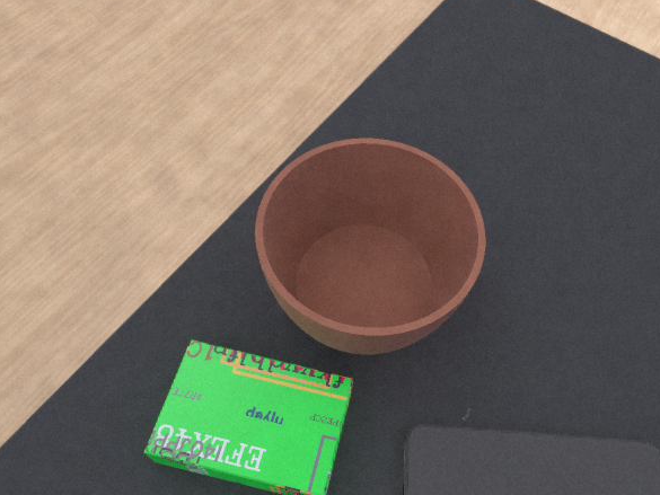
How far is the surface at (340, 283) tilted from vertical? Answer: 90°
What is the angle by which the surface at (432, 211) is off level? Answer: 77°
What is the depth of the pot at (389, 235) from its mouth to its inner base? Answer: 68 mm
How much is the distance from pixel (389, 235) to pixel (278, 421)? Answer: 146 mm
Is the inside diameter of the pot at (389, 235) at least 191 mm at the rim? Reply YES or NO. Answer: NO
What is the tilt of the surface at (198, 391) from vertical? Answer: 90°
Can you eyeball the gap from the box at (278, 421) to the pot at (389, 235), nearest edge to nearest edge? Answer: 14 mm
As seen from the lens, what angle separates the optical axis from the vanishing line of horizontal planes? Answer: 60°
